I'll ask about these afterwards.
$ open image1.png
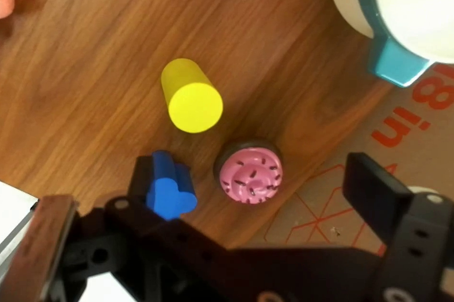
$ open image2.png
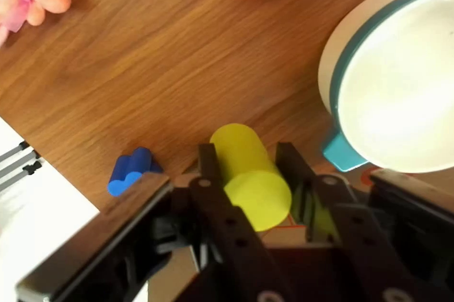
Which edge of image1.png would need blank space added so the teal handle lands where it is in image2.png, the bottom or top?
top

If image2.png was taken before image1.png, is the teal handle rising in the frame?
yes

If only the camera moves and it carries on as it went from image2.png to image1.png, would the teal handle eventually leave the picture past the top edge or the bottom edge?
the top edge

